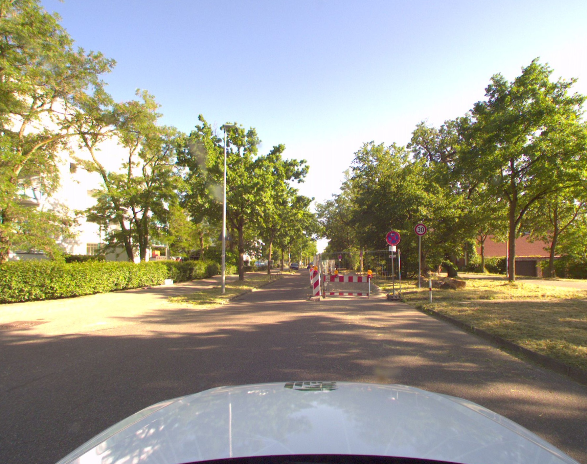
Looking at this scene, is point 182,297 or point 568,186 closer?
point 182,297

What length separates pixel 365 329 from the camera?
7.10m

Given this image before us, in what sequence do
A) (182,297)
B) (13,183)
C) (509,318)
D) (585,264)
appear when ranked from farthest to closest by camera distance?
(585,264) → (13,183) → (182,297) → (509,318)

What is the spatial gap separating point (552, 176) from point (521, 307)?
8.01 metres

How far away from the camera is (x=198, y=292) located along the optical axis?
54.5ft

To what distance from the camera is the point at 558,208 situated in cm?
2285

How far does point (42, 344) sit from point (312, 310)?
673cm

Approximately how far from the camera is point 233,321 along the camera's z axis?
871cm

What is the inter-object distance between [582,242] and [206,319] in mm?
28083

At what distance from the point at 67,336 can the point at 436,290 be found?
13.8 meters

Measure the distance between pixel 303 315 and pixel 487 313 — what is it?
4.95 m

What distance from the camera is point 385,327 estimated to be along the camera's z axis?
7.27 meters

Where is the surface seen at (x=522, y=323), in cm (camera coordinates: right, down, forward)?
(491, 193, 648)

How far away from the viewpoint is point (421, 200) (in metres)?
19.7

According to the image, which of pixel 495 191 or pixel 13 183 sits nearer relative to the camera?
pixel 495 191

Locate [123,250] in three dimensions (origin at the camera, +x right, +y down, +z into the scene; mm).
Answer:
(-15615, 1776, 29879)

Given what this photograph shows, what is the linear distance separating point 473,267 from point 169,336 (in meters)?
41.8

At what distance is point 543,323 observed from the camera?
6495 millimetres

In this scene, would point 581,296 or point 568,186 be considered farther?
point 568,186

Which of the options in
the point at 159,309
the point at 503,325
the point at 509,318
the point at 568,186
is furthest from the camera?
the point at 568,186

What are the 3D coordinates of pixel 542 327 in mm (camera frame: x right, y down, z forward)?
(5081, 1909, 6154)

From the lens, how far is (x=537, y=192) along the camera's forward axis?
52.2 ft

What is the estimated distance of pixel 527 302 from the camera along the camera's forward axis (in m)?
10.0
